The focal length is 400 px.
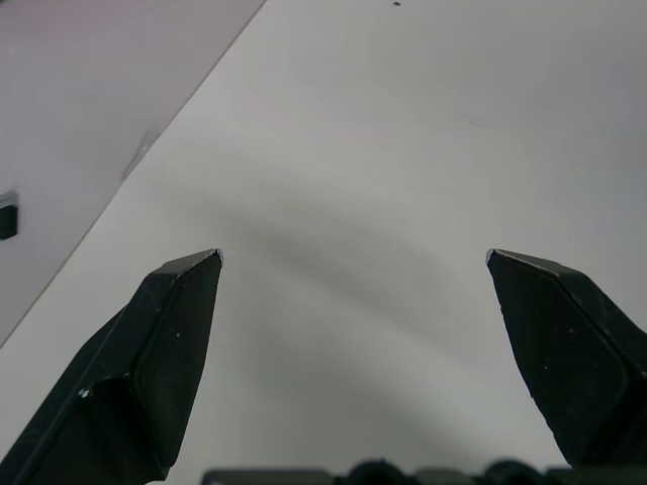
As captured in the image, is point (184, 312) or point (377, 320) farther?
point (377, 320)

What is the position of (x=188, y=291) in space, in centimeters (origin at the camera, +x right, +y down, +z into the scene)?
(-2.6, 0.9, 7.8)

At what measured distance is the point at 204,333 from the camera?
8.9 cm

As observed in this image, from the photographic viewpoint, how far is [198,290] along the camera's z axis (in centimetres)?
8.5

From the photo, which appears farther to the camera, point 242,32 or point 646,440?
point 242,32

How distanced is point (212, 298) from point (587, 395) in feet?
0.258

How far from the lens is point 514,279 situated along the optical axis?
91mm

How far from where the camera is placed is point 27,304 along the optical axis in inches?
9.30

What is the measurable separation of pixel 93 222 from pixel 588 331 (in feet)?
0.847

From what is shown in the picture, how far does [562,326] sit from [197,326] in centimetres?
7.1

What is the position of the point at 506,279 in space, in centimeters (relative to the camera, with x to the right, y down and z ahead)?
(4.4, 0.8, 9.4)

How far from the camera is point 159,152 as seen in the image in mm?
248

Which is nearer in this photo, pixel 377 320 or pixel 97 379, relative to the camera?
pixel 97 379

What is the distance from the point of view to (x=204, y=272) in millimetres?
90

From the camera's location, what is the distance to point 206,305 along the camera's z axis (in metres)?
0.091

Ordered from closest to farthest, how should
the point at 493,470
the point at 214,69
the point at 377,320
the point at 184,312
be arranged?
the point at 493,470
the point at 184,312
the point at 377,320
the point at 214,69

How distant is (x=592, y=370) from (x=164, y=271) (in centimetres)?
7.9

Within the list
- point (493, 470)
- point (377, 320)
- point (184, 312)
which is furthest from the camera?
point (377, 320)

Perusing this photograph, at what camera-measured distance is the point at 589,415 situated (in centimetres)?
6.6

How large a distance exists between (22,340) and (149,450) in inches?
8.64

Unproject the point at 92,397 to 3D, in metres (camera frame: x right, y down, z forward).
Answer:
(-0.033, 0.022, 0.057)

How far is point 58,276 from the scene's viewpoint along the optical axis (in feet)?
0.779
